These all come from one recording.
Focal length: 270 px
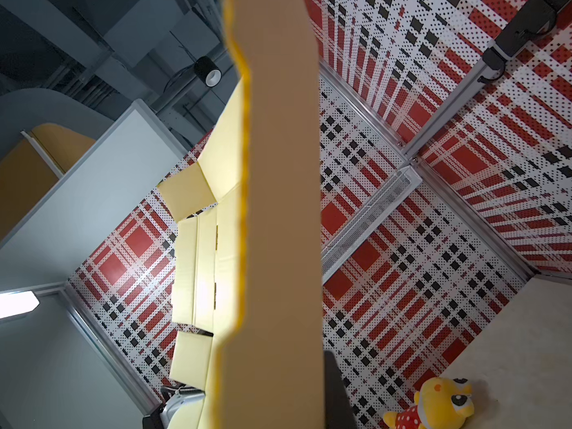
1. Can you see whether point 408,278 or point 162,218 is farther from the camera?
Point 162,218.
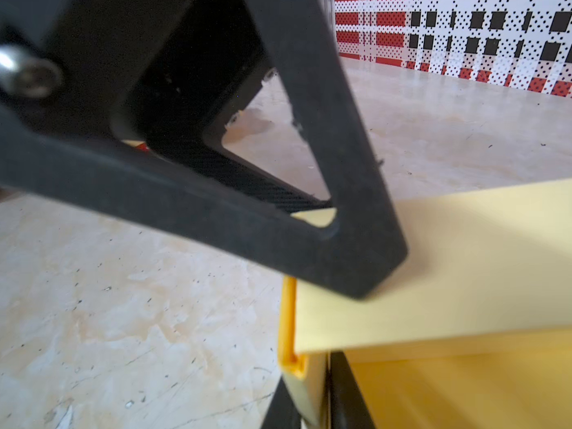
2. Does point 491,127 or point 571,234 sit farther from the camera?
point 491,127
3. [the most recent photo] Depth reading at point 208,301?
Roughly 191 mm from the viewpoint.
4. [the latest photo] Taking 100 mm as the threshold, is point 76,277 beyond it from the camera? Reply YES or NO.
YES
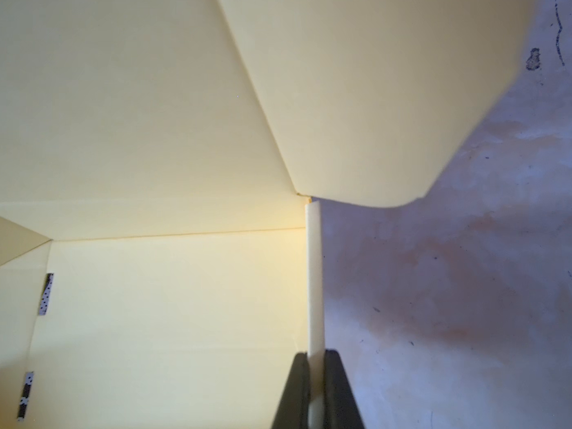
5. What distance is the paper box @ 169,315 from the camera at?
Looks like 153 mm.
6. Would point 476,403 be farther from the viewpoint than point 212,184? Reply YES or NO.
YES
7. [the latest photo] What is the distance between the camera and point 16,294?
Looks like 183 mm.
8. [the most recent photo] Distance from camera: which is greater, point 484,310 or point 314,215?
The farther one is point 484,310.
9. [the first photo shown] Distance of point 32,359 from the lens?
About 938 mm.
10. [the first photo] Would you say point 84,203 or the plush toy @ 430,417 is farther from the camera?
That would be point 84,203.
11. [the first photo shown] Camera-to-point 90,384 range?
Roughly 905 mm from the viewpoint.
